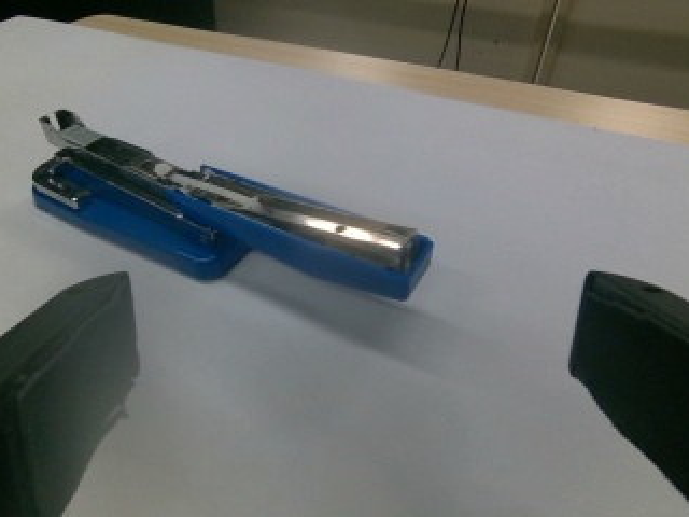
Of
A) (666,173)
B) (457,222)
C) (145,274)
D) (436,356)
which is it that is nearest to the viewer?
(436,356)

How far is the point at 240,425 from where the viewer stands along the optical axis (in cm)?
15.4

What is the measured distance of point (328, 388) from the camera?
16.4 centimetres

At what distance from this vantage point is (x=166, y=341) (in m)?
0.18

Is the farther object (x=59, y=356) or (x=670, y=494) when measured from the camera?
(x=670, y=494)

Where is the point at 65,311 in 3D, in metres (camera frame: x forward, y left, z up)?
(0.073, 0.045, -0.009)

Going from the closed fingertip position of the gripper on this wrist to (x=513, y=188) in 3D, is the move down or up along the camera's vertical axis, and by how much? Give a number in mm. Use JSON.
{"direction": "up", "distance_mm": 43}

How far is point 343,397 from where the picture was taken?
0.532 ft

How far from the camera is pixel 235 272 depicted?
0.673 feet

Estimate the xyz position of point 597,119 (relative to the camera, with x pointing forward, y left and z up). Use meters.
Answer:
(0.352, -0.183, 0.101)

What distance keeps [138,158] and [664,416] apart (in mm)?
217

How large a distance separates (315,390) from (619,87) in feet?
4.66

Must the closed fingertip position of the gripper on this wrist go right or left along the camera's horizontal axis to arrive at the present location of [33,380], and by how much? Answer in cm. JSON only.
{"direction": "left", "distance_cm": 4.2}

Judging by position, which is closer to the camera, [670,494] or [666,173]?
[670,494]

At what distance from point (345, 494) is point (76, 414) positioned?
95 millimetres

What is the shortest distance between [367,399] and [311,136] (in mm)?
183

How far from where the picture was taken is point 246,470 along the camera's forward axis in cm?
14.3

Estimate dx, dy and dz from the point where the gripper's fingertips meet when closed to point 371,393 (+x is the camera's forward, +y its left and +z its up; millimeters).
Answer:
(51, -8, -40)

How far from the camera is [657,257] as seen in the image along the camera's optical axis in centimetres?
21.4

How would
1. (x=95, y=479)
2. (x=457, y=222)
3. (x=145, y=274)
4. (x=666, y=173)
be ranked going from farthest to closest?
(x=666, y=173)
(x=457, y=222)
(x=145, y=274)
(x=95, y=479)

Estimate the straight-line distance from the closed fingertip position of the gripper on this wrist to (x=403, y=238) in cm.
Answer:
5.3

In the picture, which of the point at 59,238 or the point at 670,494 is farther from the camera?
the point at 59,238

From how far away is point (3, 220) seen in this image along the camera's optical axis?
23.2cm

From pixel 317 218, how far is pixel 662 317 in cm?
11.8

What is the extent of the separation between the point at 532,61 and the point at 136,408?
141.9 centimetres

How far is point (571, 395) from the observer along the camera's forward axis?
16.4 centimetres

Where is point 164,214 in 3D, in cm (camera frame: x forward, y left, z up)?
(20.7, 8.2, 2.0)
